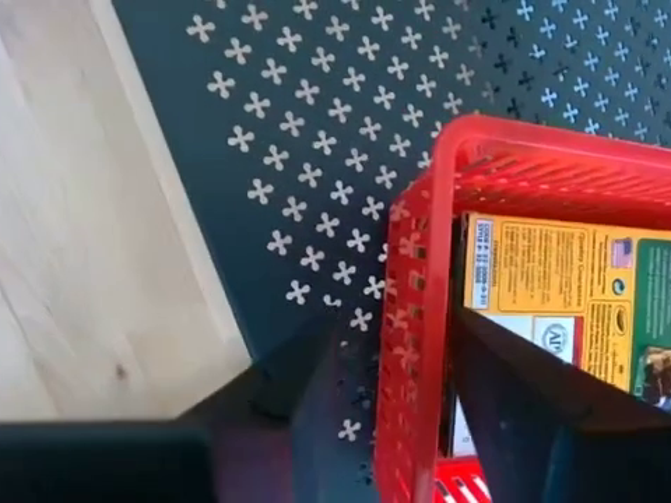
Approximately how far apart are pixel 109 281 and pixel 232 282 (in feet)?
0.541

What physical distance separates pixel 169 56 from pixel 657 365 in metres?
0.177

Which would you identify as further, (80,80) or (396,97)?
(80,80)

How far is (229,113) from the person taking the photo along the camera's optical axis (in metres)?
0.130

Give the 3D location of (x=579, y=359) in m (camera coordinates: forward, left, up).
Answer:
(0.134, -0.075, -0.033)

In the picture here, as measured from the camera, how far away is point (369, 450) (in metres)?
0.144

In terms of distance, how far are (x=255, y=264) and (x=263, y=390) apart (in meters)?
0.071

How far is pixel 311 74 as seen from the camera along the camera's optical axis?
0.136m

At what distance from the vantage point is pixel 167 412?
0.277 metres

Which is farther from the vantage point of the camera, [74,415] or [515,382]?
[74,415]

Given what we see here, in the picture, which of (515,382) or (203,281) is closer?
(515,382)

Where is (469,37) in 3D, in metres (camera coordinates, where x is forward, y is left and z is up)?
(0.150, -0.045, 0.073)

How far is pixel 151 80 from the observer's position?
0.125 m

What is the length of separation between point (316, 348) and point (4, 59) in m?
0.266

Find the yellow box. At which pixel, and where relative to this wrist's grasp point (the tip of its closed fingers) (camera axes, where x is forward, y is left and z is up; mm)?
(583, 315), offset (26, -60, -2)

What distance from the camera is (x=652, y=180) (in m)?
0.111

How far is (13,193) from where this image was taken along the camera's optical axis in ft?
0.819

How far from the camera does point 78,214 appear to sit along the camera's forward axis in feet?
0.849
